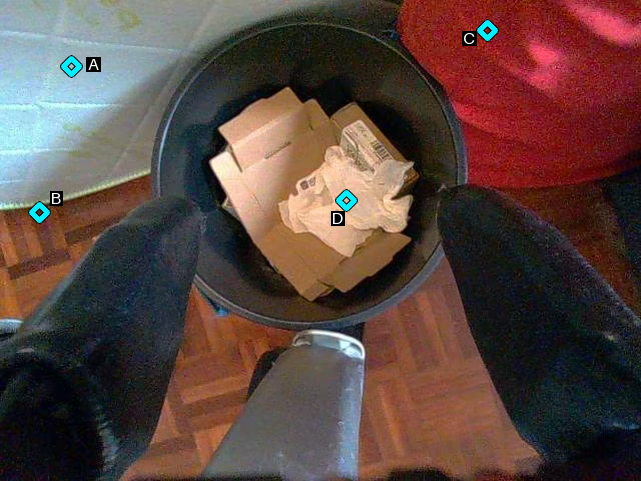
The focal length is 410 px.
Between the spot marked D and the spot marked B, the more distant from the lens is the spot marked B.
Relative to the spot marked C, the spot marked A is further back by 3 inches.
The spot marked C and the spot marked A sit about 13 inches from each other.
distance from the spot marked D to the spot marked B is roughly 22 inches
